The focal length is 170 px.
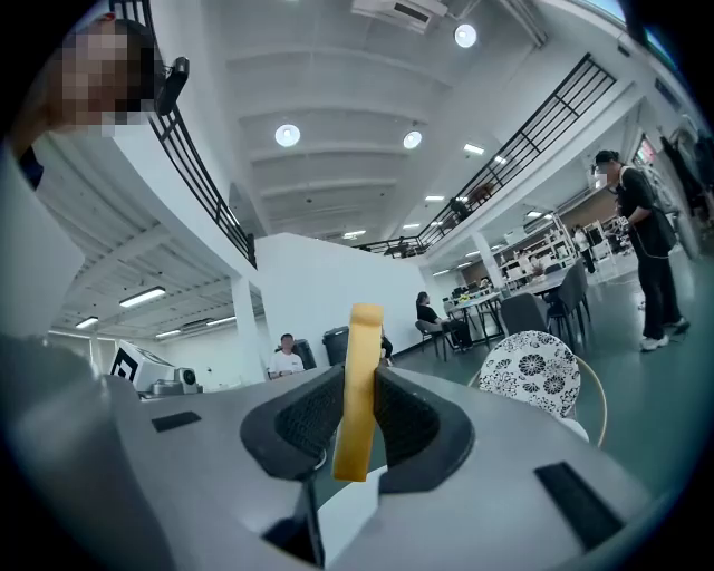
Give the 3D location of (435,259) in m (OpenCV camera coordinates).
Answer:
(2.777, -0.904, 5.686)

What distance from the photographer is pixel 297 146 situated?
355.8 cm

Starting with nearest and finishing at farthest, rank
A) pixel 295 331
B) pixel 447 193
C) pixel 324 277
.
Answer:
pixel 295 331, pixel 324 277, pixel 447 193

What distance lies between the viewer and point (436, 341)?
2923mm

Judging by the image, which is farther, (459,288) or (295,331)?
(459,288)

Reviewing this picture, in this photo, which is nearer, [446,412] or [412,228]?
[446,412]

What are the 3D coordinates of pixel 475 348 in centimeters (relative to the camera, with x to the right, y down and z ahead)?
(196.3, 107.0, 238.0)

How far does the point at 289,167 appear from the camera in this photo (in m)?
4.043

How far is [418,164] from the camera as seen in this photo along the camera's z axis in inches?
185.77

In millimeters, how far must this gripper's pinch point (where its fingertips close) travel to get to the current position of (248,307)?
3014

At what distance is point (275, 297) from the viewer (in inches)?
127.97

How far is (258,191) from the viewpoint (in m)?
4.325

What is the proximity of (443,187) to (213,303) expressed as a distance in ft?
25.899

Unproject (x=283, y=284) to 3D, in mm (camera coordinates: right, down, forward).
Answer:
(-1549, 10, 3352)

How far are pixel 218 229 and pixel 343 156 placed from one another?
4.134 m

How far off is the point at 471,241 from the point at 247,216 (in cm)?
681.5

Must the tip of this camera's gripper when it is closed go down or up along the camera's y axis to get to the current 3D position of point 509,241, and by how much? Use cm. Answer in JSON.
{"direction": "up", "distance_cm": 108.0}

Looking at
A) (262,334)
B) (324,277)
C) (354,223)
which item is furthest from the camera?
(354,223)

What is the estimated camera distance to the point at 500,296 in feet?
8.961

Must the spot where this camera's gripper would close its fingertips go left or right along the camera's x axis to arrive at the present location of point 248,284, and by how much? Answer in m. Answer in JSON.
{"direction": "left", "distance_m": 1.950}

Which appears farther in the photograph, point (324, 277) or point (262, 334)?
point (262, 334)

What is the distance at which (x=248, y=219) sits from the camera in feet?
13.964

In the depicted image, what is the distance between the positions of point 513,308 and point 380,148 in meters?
5.396

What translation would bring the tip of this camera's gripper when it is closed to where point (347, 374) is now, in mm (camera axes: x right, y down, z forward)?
(0, 4, -6)

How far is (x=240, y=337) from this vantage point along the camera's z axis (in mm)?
2297

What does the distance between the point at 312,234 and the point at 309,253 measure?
2.935 metres

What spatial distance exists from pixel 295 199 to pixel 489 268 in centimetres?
628.9
